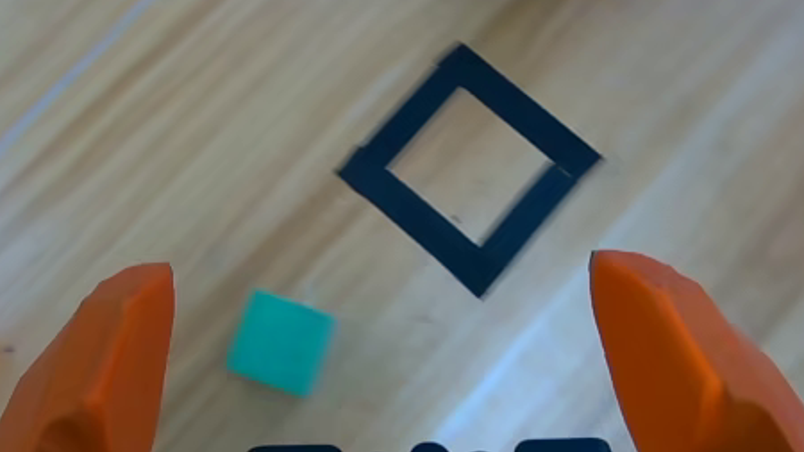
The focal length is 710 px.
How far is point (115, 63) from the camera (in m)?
0.401
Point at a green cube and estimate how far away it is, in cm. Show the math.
Location: (279, 342)
Endpoints: (238, 327), (321, 358)
Size in the image = sqrt((321 - 238)^2 + (358 - 327)^2) = 89 px
Actual size: about 4.2 cm
Distance = focal length * actual size / size in the image = 710 * 4.2 / 89 = 33.5 cm
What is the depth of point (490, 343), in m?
0.359
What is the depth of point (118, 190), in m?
0.388
